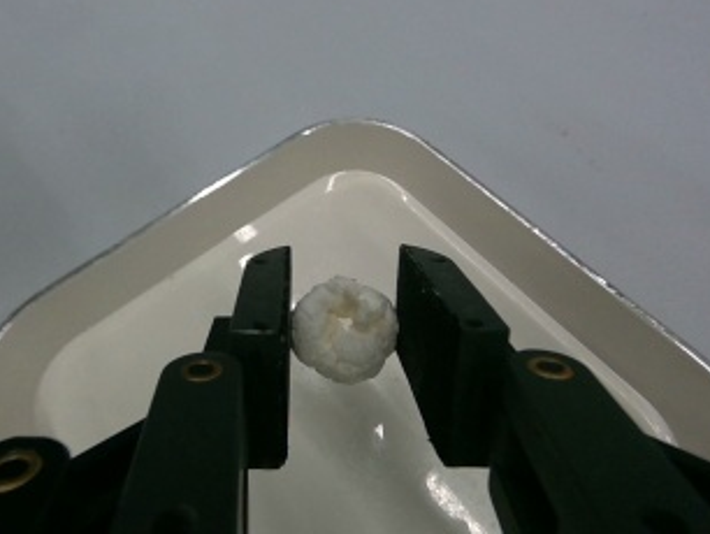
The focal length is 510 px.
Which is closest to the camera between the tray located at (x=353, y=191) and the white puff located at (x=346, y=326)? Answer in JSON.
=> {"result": "white puff"}
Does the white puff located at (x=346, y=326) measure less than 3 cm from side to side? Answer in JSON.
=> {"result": true}
